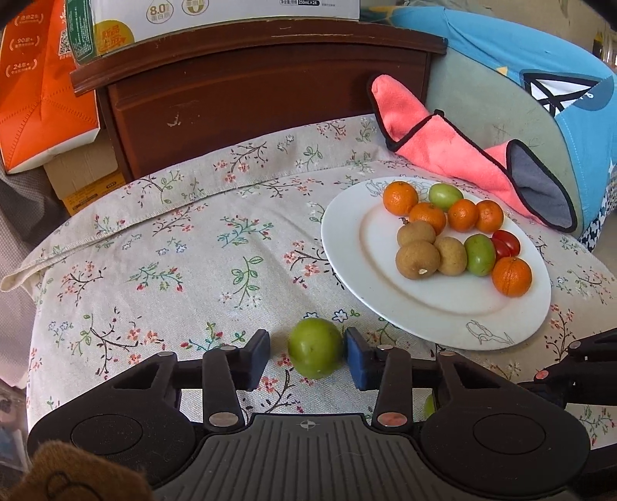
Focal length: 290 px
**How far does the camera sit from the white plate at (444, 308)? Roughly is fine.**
about 18 centimetres

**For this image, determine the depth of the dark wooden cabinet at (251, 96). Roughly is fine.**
about 28 centimetres

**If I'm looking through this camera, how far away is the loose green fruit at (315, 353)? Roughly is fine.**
about 14 centimetres

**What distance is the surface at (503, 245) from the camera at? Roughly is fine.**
about 20 centimetres

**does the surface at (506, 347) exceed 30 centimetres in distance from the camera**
no

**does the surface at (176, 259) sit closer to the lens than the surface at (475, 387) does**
no

